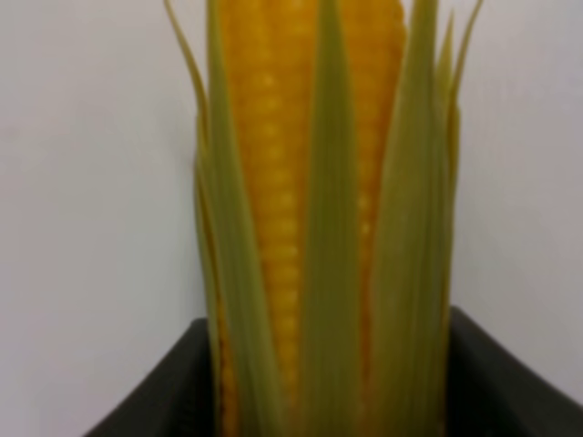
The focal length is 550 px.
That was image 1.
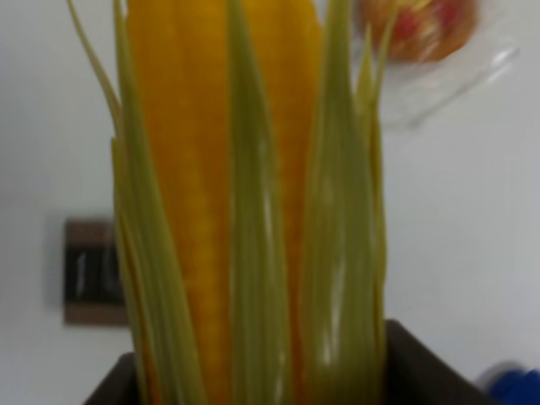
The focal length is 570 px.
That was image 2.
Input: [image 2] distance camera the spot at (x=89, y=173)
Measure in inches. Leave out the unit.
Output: 15.4
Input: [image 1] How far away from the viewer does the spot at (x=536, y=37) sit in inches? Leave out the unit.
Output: 5.8
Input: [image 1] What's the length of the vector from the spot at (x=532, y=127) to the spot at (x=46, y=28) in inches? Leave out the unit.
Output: 5.4
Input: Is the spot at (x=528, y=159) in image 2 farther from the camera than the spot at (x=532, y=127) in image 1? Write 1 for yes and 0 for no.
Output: 1
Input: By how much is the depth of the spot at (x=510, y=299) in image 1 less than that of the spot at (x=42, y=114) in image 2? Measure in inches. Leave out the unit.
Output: 9.7
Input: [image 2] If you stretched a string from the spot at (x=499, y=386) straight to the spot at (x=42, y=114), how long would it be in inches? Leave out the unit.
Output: 13.6
